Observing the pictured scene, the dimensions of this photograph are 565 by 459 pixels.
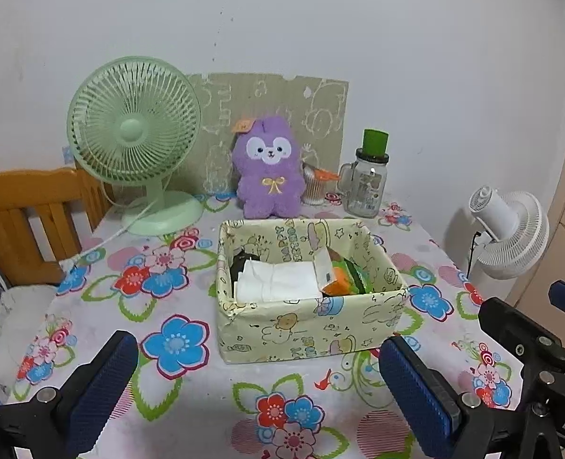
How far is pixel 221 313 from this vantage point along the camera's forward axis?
0.245 metres

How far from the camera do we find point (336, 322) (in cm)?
27.2

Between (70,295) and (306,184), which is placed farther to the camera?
(306,184)

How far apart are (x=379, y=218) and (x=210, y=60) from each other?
1.647 ft

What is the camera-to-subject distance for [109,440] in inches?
7.42

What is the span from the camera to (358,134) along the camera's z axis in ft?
2.200

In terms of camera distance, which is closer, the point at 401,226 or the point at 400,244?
the point at 400,244

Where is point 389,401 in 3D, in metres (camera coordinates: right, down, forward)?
(0.122, 0.183, 0.262)

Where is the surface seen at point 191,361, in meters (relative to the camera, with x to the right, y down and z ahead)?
(-0.101, 0.148, 0.292)

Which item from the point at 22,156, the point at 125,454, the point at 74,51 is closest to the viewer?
the point at 125,454

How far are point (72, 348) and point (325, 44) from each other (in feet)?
2.365

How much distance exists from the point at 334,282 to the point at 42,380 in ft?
1.175

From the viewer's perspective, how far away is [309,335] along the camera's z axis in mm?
277

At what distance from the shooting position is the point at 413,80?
613 mm

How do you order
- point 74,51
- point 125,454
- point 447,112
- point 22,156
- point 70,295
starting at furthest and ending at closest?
point 447,112, point 22,156, point 74,51, point 70,295, point 125,454

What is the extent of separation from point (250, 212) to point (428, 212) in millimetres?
574

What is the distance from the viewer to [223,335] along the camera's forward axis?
0.258m

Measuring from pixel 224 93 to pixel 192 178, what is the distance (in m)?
0.214

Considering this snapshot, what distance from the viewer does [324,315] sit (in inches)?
10.40

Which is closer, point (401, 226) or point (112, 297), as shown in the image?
point (112, 297)

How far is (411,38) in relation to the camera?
1.815 ft

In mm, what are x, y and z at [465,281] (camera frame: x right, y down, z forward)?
(339, 88, 454)

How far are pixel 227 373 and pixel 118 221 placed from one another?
1.386 ft
